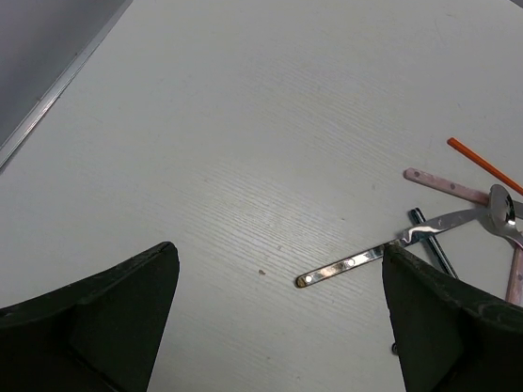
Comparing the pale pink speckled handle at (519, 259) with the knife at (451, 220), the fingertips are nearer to the knife.
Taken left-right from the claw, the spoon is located 24cm right.
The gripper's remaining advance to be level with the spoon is 18cm.
